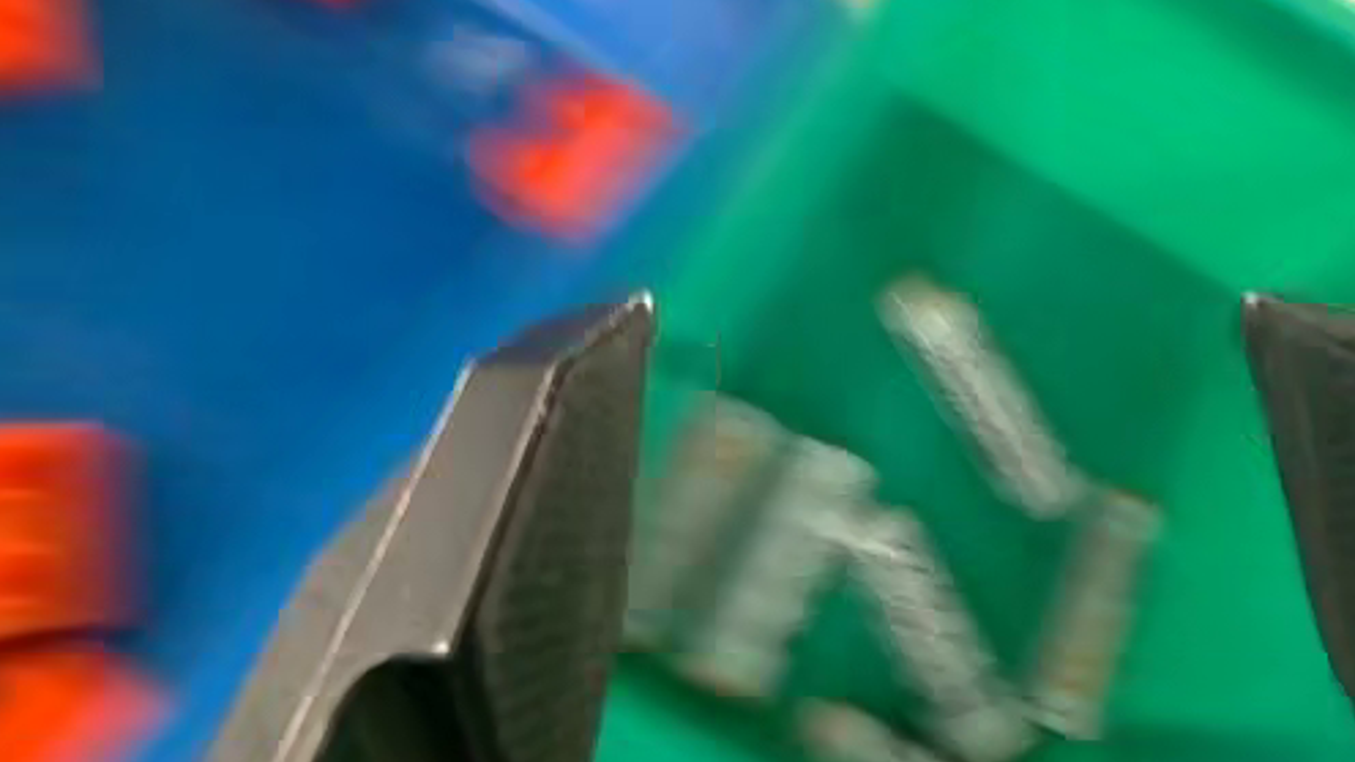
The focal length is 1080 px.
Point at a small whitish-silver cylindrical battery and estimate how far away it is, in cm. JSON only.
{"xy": [932, 320], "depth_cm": 23.0}
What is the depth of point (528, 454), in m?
0.068
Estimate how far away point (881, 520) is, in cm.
21.3
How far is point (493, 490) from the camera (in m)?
0.065
